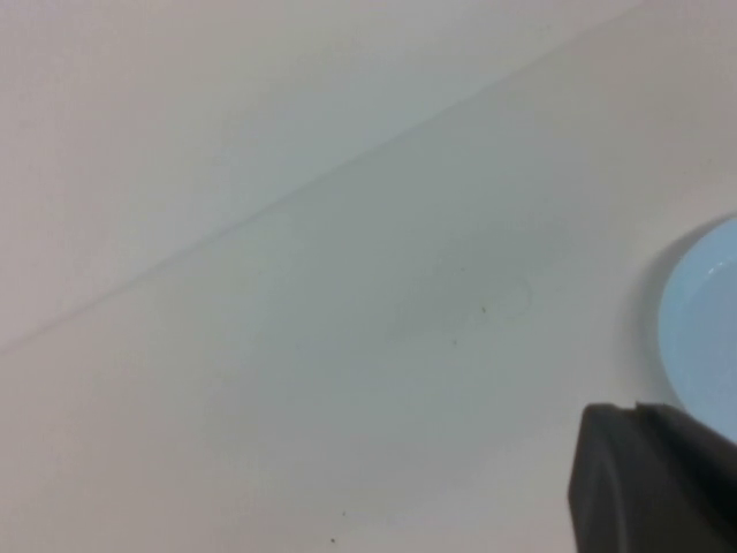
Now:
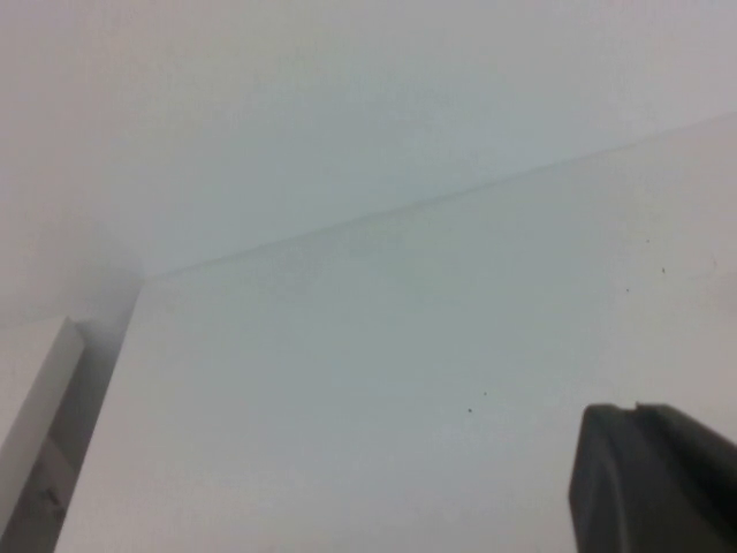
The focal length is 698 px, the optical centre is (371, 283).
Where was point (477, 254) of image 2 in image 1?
[302, 320]
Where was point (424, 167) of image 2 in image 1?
[219, 212]
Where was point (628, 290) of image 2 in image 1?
[462, 359]
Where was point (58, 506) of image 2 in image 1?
out of view
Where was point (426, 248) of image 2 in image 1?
[246, 317]
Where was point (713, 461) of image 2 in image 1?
on the gripper
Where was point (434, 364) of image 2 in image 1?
[290, 494]
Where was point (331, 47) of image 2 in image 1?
[70, 117]
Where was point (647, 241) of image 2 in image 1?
[469, 286]
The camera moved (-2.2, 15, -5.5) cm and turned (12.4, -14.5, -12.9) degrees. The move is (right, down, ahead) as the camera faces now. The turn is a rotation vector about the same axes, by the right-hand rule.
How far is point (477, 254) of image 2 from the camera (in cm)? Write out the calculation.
Same point in image 1: (302, 320)
Lens distortion: small
With the camera's turn undone = (302, 320) rotated by (-12.4, 14.5, 12.9) degrees = (455, 479)
Disparity in y = 479 - 254 = 225 px
Pixels from centre = 479 - 283 = 196 px
Depth = (focal length * move down - pixels from centre * move ahead) / disparity = (698 * 15 - 196 * (-5.5)) / 225 = (10470 - (-1078)) / 225 = 11548 / 225 = 51.3 cm
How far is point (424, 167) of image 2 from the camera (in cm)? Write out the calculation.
Same point in image 1: (219, 212)
Lens distortion: small
With the camera's turn undone = (219, 212) rotated by (-12.4, 14.5, 12.9) degrees = (400, 351)
Disparity in y = 351 - 167 = 184 px
Pixels from centre = 351 - 283 = 68 px
Depth = (focal length * move down - pixels from centre * move ahead) / disparity = (698 * 15 - 68 * (-5.5)) / 184 = (10470 - (-374)) / 184 = 10844 / 184 = 58.9 cm
